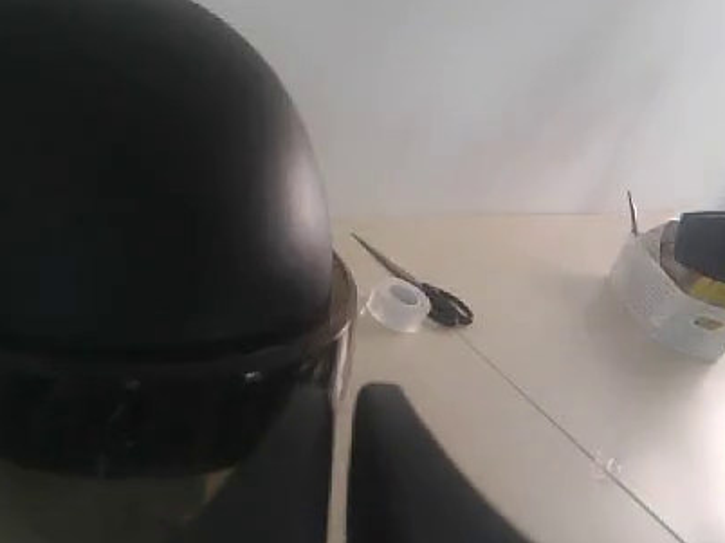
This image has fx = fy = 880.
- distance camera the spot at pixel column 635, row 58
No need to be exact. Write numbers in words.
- one thousand three hundred seventy-nine millimetres
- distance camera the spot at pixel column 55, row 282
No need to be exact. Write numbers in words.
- two hundred seventy-six millimetres
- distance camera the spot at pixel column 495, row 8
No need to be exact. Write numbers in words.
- one thousand ninety-six millimetres
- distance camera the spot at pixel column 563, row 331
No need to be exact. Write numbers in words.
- one thousand one hundred seventy-eight millimetres
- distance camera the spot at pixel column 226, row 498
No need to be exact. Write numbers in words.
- eighty-three millimetres
